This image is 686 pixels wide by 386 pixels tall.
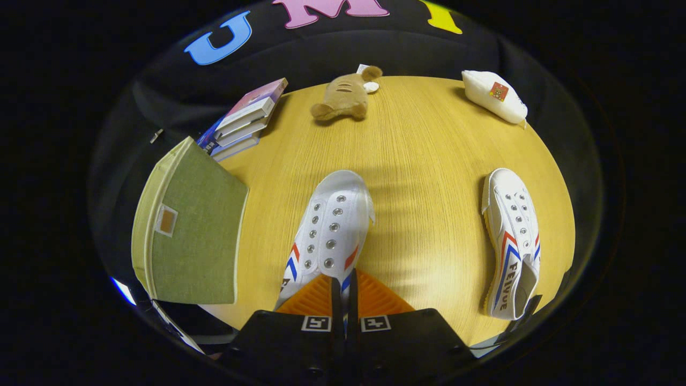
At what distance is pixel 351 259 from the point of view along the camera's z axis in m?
0.136

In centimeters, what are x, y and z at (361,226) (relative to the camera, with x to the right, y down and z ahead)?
(1.2, 2.7, 15.2)

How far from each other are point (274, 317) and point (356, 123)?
0.379 metres

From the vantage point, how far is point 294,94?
0.524 m

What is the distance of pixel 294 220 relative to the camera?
10.10 inches

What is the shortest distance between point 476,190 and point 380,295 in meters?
0.218

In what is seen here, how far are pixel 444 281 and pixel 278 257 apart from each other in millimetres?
227

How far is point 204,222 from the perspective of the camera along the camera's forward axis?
193 mm

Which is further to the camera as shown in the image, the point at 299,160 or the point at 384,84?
the point at 384,84

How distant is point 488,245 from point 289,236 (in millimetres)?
281

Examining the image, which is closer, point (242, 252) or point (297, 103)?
point (242, 252)

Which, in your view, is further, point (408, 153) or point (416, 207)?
point (408, 153)

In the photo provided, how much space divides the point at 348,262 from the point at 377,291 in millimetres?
38

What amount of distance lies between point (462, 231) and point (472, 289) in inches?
3.56

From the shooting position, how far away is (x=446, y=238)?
0.191 m

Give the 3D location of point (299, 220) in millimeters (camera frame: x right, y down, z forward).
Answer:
(-72, 34, 254)

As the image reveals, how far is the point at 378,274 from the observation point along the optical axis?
191mm

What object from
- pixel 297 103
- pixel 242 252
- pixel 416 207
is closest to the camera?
pixel 416 207

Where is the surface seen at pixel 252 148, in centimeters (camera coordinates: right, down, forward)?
(-24.5, -15.1, 38.8)

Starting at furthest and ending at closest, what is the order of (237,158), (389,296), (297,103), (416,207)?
1. (297,103)
2. (237,158)
3. (416,207)
4. (389,296)

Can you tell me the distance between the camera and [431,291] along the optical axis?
163 millimetres

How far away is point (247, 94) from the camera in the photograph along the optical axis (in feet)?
1.403

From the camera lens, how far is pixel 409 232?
0.681 feet
